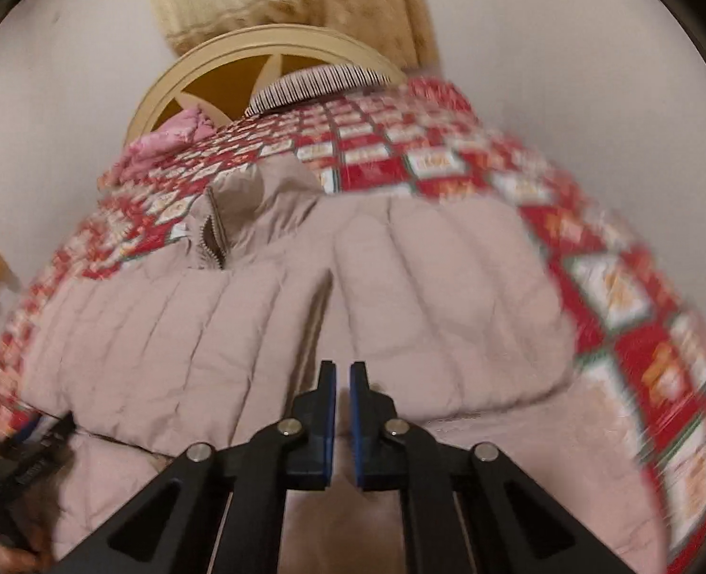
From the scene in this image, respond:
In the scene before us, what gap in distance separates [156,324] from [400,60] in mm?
1563

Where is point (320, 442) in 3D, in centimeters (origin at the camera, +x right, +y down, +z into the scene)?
(-0.9, 4.3, 7.3)

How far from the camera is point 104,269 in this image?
1.271 feet

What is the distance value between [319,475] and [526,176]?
1.348 ft

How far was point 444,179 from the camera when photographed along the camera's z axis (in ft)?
1.151

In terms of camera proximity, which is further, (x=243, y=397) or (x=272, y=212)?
(x=272, y=212)

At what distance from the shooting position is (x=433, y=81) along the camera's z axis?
1.205m

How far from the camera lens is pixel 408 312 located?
0.167 metres

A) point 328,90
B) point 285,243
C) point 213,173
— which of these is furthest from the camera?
point 328,90

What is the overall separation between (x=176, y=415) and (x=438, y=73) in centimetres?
166.3

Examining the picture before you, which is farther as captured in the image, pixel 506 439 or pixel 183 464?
pixel 506 439

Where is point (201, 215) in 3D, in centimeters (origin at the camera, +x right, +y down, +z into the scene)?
(-14.7, -7.0, 25.3)

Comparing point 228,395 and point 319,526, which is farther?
point 228,395

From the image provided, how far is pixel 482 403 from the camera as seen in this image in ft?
0.395

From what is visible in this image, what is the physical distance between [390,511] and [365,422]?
6.0 cm

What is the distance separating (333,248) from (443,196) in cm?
16.0

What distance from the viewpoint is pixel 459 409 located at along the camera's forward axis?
12.1 cm

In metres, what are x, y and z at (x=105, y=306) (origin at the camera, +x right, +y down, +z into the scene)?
(-0.277, 0.023, 0.242)

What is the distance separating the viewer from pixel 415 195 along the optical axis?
0.326 m

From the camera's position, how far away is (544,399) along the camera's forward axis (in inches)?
4.62

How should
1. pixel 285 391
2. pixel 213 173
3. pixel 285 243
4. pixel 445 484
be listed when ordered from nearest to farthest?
pixel 445 484 < pixel 285 391 < pixel 285 243 < pixel 213 173

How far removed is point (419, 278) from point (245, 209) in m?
0.187

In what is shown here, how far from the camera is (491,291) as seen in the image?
16.5 cm
